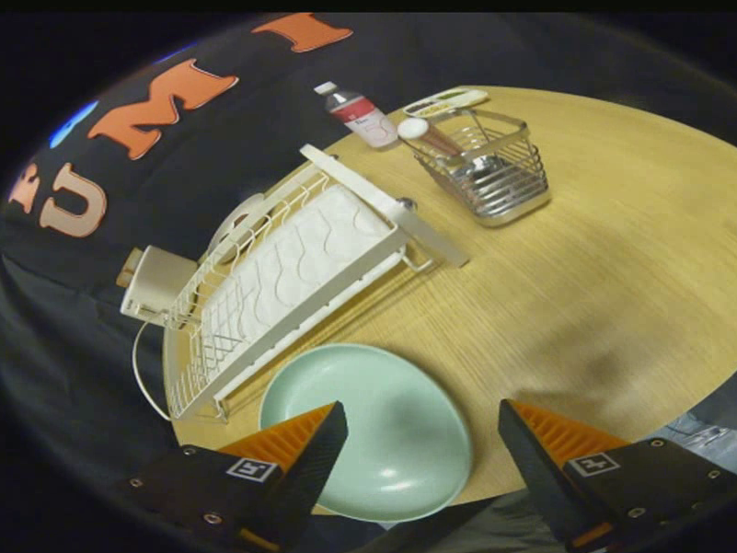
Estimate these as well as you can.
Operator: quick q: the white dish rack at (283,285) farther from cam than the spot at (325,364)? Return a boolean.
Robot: True
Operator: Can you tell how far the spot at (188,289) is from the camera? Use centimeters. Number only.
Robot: 44.7
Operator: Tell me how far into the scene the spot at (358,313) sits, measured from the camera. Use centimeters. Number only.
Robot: 29.0
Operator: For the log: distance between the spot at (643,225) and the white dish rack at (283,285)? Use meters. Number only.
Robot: 0.395
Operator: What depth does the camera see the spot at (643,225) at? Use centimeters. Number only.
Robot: 15.7
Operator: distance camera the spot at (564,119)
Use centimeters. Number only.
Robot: 24.9
